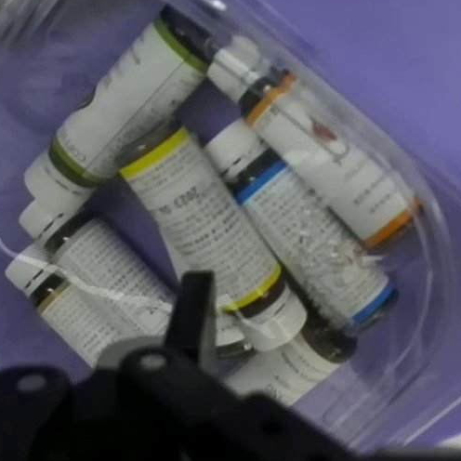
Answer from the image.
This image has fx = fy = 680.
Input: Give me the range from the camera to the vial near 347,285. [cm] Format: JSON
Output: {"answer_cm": 21.8}
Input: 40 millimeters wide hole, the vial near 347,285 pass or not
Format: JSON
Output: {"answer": true}
